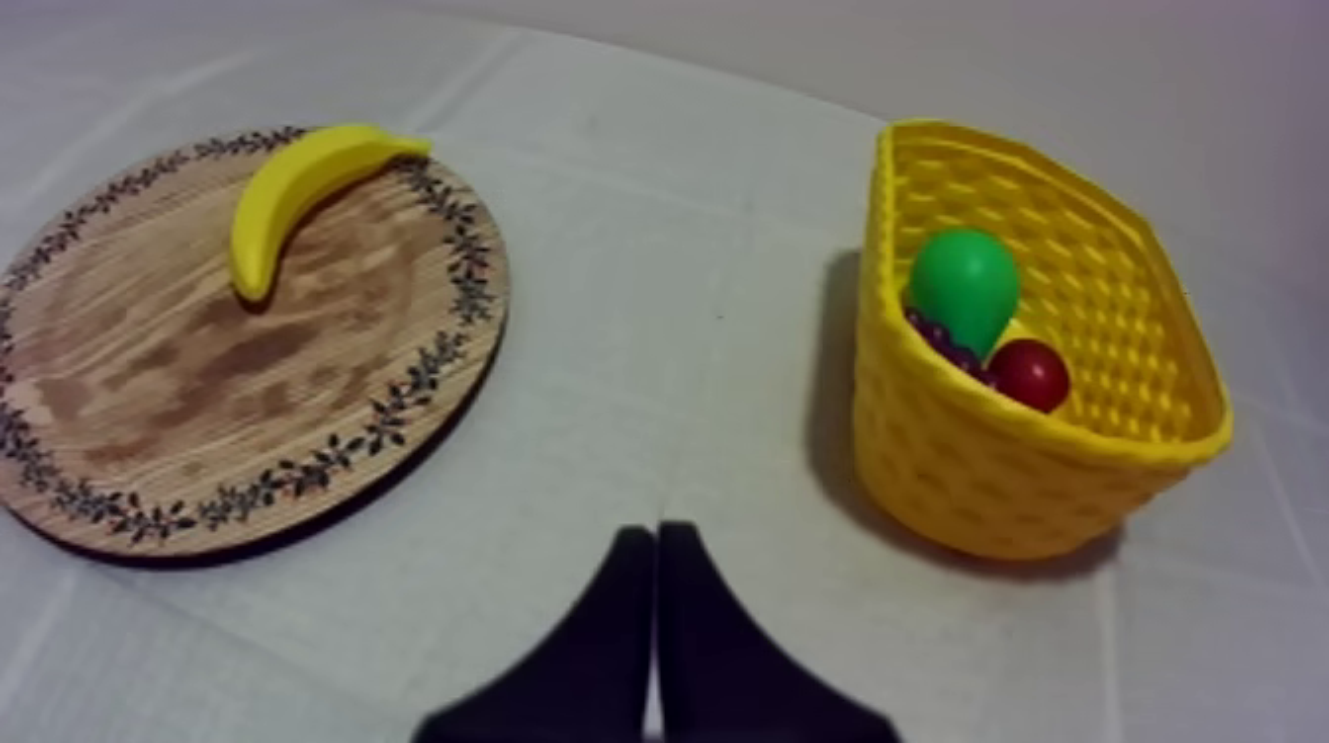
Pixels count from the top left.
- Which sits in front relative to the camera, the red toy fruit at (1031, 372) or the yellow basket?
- the yellow basket
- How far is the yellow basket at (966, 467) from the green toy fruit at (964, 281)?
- 14.0cm
